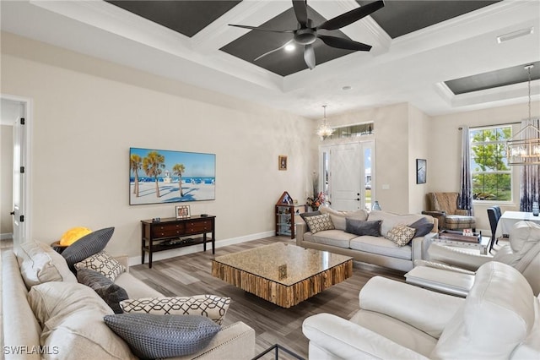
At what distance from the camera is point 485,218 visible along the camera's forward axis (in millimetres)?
6887

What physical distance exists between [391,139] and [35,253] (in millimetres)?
6563

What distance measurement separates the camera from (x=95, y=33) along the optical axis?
3391 millimetres

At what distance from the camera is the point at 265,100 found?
20.1 feet

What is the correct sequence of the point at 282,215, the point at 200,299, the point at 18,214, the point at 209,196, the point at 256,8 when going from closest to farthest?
the point at 200,299 < the point at 256,8 < the point at 18,214 < the point at 209,196 < the point at 282,215

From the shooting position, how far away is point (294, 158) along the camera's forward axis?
7.40 m

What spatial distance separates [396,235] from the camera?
392 centimetres

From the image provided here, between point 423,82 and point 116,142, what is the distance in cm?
533

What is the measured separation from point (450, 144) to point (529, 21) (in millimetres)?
4621

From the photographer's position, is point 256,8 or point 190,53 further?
point 190,53

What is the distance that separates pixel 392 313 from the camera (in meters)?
1.84

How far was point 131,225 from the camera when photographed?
4465mm

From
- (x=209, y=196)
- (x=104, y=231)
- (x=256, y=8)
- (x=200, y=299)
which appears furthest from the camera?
(x=209, y=196)

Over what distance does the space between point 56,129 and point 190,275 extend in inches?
107

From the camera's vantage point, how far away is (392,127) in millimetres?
6473

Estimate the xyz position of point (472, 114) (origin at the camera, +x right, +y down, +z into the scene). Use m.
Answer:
(5.13, -1.66, 7.00)

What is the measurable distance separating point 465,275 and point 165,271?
3761 mm

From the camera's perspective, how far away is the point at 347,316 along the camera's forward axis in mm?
2777

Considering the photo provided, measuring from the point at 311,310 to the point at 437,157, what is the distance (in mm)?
6463

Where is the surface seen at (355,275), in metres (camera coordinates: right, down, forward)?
(1.22, 1.37, 3.95)

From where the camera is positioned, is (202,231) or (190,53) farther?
(202,231)

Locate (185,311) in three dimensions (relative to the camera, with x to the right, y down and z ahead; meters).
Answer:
(-0.44, 0.67, 1.42)

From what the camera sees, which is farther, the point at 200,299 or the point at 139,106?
the point at 139,106
